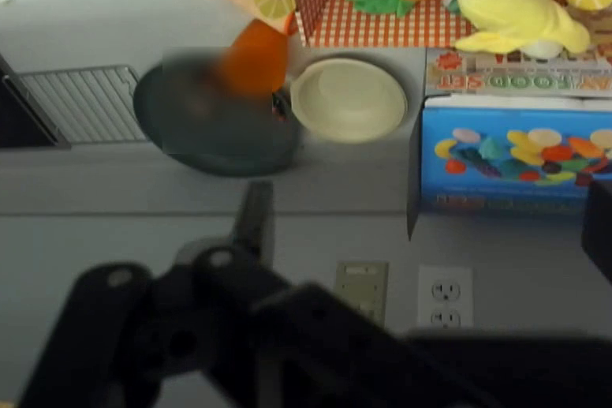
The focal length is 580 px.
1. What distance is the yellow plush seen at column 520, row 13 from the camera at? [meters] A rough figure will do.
Seen from the camera, the yellow plush seen at column 520, row 13 lies at a depth of 0.51 m.
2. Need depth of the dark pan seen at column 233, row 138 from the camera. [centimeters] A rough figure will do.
The dark pan seen at column 233, row 138 lies at roughly 93 cm from the camera.
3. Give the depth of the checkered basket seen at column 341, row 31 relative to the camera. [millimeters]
In this image, the depth of the checkered basket seen at column 341, row 31 is roughly 638 mm.
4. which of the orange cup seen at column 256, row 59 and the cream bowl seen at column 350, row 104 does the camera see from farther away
Measured from the camera, the farther of the orange cup seen at column 256, row 59 and the cream bowl seen at column 350, row 104 is the cream bowl.
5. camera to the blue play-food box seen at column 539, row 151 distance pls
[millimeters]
The estimated depth of the blue play-food box seen at column 539, row 151 from the camera is 601 mm.
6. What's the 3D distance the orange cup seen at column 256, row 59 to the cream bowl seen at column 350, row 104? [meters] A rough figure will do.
Measured in 3D, the distance from the orange cup seen at column 256, row 59 to the cream bowl seen at column 350, row 104 is 0.18 m.
